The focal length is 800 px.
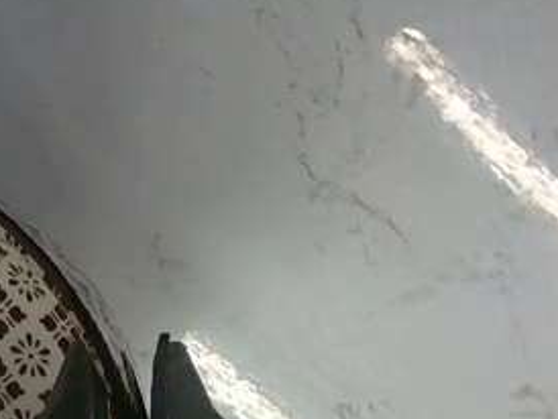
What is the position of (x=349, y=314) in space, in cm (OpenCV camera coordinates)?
(1.5, 2.3, 18.0)

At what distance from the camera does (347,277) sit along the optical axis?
0.582 feet

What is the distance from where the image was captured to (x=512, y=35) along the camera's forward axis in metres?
0.16

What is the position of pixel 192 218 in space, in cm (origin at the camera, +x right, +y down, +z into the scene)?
(-1.9, 0.2, 17.4)

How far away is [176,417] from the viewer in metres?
0.10

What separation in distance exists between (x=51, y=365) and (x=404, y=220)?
7.9cm

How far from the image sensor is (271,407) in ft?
0.61

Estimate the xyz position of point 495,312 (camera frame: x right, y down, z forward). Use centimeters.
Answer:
(4.6, 2.2, 17.9)

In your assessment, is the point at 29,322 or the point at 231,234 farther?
the point at 231,234

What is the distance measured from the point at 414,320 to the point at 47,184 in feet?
0.28

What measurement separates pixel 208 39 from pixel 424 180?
53 mm

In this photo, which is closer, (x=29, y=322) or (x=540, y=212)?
(x=29, y=322)

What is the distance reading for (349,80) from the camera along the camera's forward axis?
0.539 feet

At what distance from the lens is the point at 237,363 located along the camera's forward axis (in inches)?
7.24

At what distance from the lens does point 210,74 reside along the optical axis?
0.16m

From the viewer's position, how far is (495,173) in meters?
0.17

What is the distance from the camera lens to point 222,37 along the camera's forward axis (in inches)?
6.37

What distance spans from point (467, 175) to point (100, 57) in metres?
0.08

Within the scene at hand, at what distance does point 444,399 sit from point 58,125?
0.11m

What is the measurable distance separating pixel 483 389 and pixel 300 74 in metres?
0.08

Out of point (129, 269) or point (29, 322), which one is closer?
point (29, 322)
